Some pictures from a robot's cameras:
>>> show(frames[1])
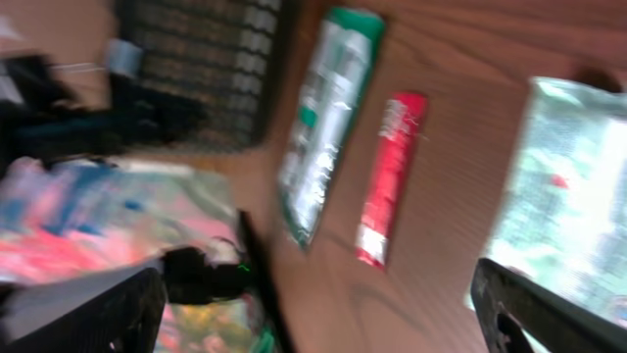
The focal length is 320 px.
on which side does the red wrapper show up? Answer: Right
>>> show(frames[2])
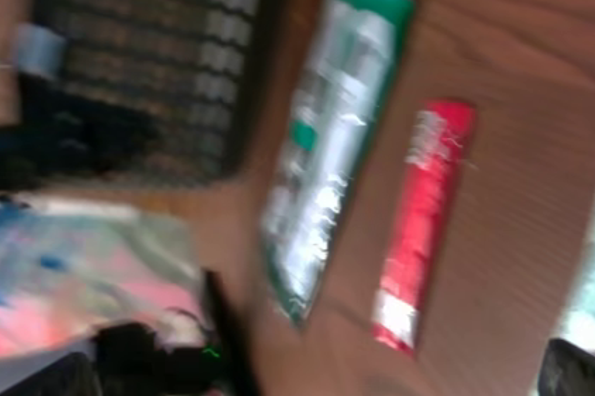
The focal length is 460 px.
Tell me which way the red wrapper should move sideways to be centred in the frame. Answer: Left
